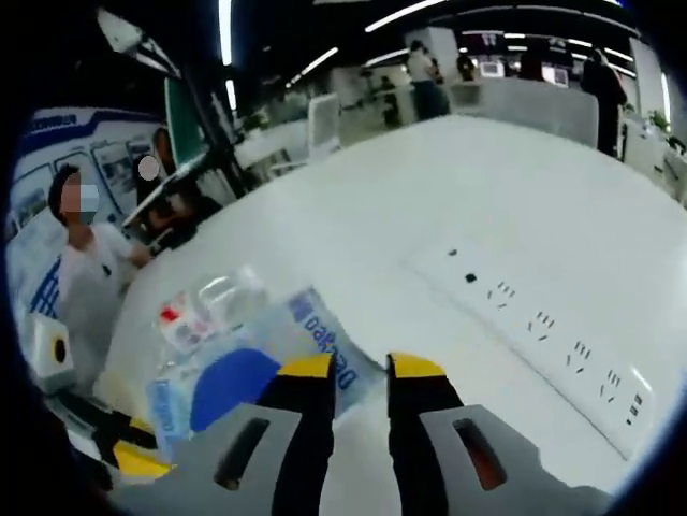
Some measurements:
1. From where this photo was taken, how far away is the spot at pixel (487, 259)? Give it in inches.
7.0 inches
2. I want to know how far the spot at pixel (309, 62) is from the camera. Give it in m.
3.318 meters
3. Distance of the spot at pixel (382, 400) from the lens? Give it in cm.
11.9 centimeters
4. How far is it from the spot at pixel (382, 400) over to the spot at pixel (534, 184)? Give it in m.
0.327 meters
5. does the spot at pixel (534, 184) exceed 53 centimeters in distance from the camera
no
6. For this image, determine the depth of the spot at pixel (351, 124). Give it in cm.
402.4 centimeters
